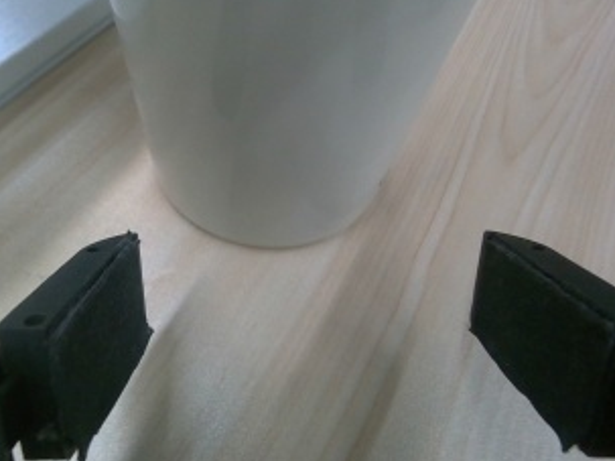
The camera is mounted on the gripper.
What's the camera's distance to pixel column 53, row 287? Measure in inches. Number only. 2.6
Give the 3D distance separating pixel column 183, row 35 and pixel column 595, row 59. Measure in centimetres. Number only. 20.8
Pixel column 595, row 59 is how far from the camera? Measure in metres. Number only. 0.212
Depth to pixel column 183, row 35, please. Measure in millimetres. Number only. 77
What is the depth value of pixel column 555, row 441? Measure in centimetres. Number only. 12.0
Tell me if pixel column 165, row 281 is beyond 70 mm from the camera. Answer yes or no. yes
